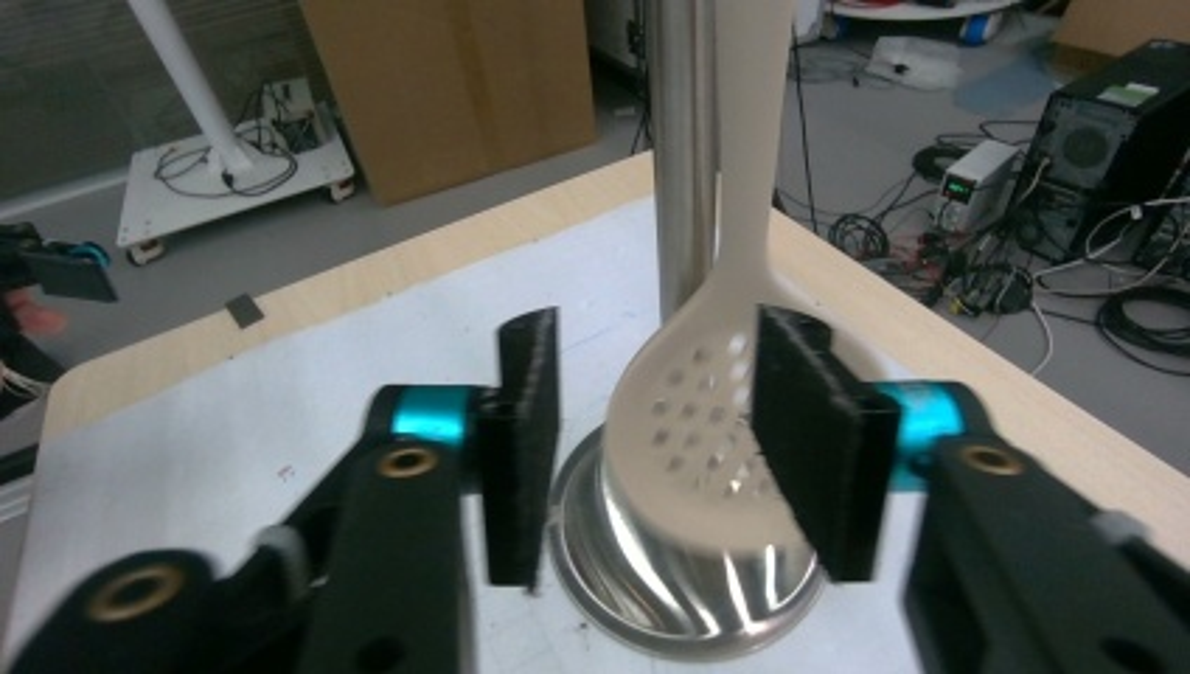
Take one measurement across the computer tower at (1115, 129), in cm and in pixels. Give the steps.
Real size ≈ 48.0 cm
Edges: (1074, 255), (1144, 45)
Size in the image = √((1144 - 1074)² + (255 - 45)²) = 221 px
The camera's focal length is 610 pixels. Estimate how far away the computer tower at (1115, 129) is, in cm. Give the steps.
Distance = focal length · real size / size in the image = 610 · 48.0 / 221 = 132.5 cm
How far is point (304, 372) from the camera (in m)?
0.43
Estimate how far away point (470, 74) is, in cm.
172.3
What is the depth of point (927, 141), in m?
1.90
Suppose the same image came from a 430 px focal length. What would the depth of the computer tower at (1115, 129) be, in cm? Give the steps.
Distance = focal length · real size / size in the image = 430 · 48.0 / 221 = 93.4 cm
